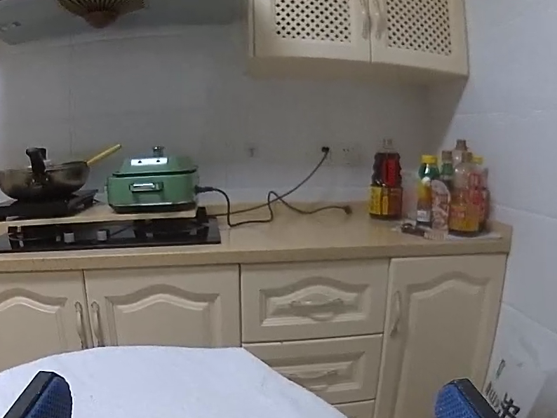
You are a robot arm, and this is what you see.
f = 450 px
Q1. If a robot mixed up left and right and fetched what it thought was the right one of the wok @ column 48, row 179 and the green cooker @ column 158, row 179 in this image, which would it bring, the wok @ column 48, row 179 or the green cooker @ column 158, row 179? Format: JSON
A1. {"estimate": "the wok"}

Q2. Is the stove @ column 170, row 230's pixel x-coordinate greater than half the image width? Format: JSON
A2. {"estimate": "no"}

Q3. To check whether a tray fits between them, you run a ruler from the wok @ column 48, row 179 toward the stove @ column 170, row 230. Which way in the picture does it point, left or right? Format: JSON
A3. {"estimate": "right"}

